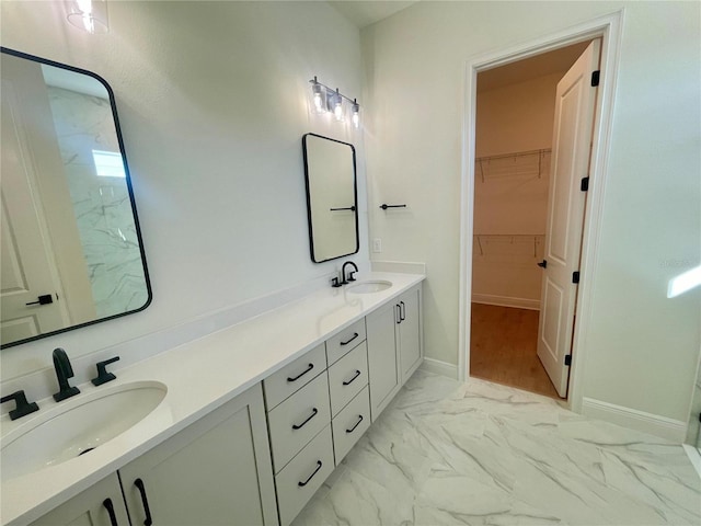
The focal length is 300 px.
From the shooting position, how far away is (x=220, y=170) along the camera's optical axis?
4.85 feet

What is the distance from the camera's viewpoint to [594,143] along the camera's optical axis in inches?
66.7

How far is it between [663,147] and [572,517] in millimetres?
1855

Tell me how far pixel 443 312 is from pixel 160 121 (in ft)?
7.10

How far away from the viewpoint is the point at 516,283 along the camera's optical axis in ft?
13.0

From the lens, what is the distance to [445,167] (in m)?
2.17

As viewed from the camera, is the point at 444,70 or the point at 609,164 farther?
the point at 444,70

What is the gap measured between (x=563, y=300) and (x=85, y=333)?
2630mm

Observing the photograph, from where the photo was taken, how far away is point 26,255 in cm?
95

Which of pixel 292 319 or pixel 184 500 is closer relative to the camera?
pixel 184 500

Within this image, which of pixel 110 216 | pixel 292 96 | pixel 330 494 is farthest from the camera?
pixel 292 96

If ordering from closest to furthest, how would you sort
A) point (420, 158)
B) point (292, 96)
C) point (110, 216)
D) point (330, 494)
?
point (110, 216) < point (330, 494) < point (292, 96) < point (420, 158)

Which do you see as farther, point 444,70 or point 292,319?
point 444,70

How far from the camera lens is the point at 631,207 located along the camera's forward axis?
1629 mm

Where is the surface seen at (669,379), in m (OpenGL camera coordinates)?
(1.81, -0.66, -1.68)

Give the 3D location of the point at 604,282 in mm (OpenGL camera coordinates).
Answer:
(1506, -114, -1761)

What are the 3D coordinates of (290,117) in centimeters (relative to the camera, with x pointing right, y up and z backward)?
(-37, 89, -183)

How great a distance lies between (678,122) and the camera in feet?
4.85

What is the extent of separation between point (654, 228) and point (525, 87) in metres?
2.72

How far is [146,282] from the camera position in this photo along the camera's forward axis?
1.22 metres

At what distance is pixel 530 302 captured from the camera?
3.89 meters

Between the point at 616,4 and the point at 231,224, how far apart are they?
7.48 feet

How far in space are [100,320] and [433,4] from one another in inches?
104
